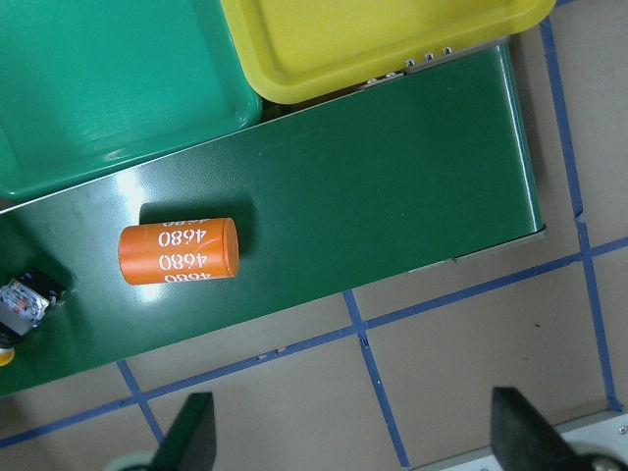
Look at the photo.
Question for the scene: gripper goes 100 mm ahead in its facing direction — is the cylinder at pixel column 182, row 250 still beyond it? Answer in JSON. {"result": true}
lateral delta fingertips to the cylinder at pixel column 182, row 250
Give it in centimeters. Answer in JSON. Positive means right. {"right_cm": -11.4}
